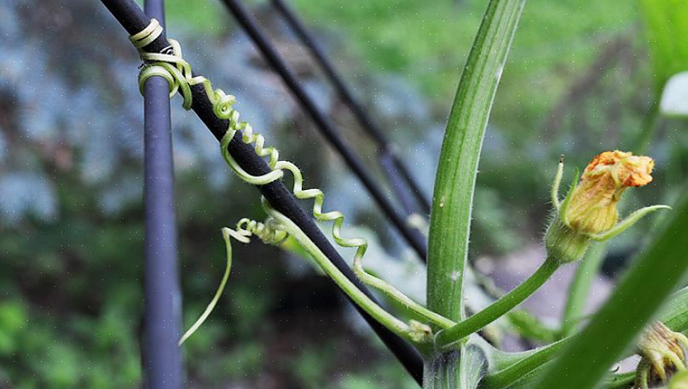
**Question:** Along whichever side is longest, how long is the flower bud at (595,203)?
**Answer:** 4.4 cm

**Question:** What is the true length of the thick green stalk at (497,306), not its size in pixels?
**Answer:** 4.8 cm

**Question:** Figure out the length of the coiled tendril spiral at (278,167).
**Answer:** 13.7 cm

